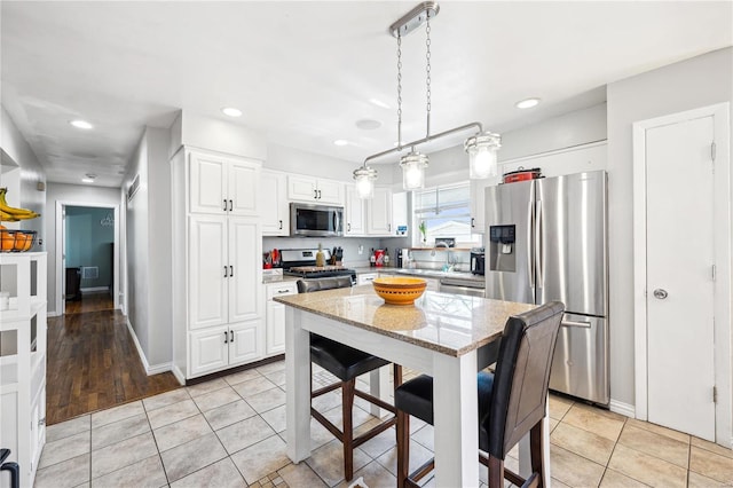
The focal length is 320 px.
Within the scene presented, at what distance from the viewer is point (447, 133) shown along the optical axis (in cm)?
162

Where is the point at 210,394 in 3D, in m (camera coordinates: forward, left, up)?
(2.82, 1.37, -1.32)

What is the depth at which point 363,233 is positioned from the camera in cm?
477

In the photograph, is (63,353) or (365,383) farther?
(63,353)

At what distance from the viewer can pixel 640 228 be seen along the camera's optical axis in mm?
2322

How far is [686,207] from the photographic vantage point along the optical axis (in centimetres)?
215

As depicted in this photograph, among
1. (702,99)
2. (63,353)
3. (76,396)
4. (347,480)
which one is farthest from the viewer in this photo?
(63,353)

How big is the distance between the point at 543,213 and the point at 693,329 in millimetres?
1221

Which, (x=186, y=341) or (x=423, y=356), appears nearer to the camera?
(x=423, y=356)

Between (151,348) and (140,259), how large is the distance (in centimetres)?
112

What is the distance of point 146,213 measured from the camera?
3.32 m

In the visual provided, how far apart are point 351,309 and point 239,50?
1.74m

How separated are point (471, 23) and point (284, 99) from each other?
156 cm

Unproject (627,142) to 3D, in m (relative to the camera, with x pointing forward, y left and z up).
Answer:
(2.39, -1.94, 0.75)

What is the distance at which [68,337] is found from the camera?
4.52 meters

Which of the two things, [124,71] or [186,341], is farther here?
[186,341]

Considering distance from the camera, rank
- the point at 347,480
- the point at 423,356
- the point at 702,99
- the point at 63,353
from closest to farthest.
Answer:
the point at 423,356
the point at 347,480
the point at 702,99
the point at 63,353

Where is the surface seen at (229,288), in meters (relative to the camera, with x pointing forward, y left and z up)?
(3.23, 1.38, -0.44)

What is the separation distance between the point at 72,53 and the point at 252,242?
1.93 meters

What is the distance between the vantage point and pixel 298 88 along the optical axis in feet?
8.23

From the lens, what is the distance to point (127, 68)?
217cm

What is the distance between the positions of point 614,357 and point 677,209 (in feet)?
3.83

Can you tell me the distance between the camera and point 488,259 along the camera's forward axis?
316 cm
